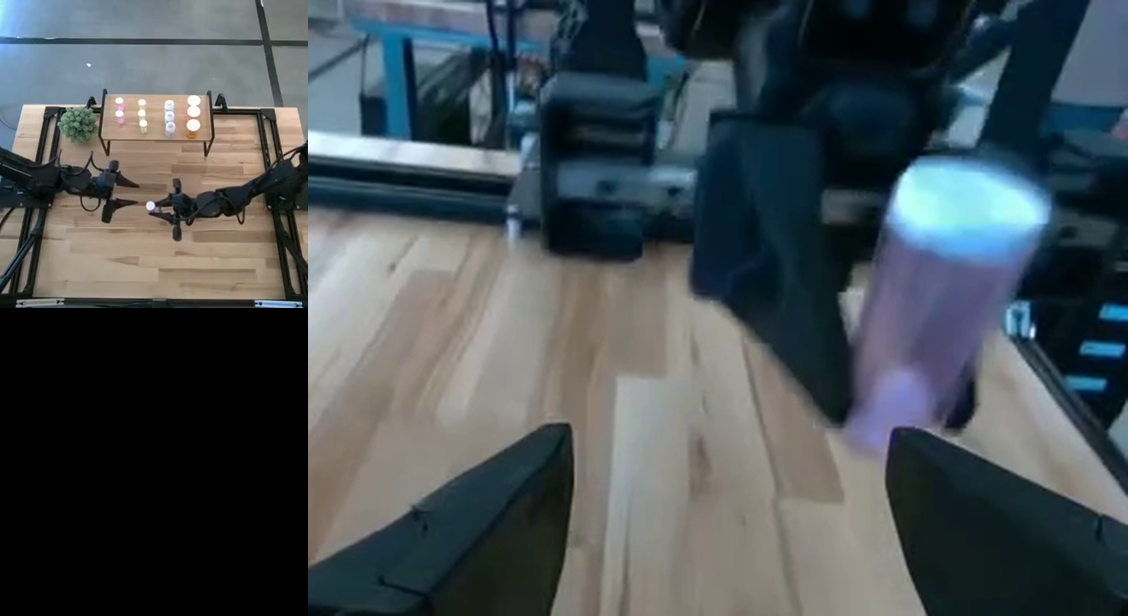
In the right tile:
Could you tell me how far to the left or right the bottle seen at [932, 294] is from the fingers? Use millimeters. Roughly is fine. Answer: 36 right
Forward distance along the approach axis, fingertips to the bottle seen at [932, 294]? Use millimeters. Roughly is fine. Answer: 24
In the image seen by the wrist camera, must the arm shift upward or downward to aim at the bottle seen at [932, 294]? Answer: up
